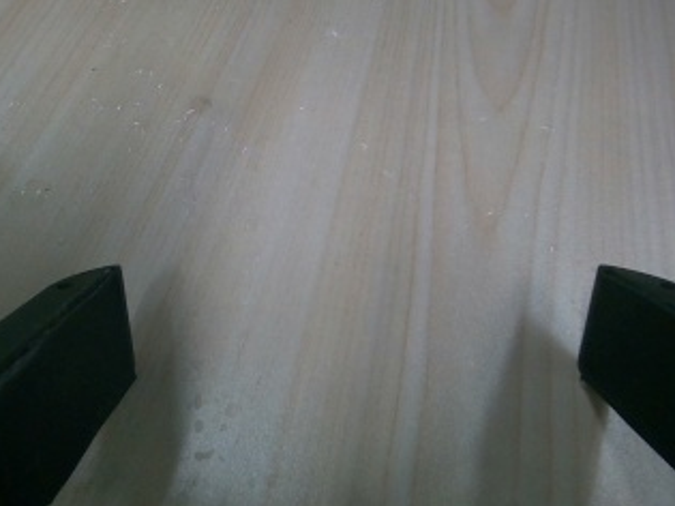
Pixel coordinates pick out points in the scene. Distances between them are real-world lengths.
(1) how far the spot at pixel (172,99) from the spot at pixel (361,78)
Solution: Roughly 2.1 inches
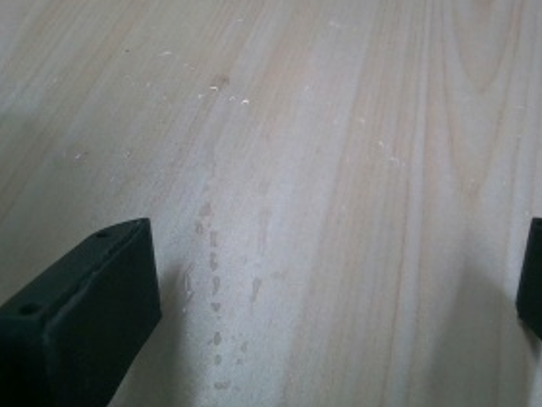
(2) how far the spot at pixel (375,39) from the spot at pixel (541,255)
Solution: Roughly 3.7 inches
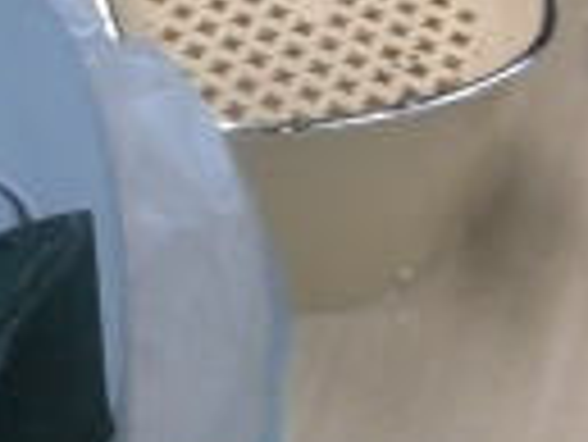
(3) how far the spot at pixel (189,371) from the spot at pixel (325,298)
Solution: Roughly 9.3 inches
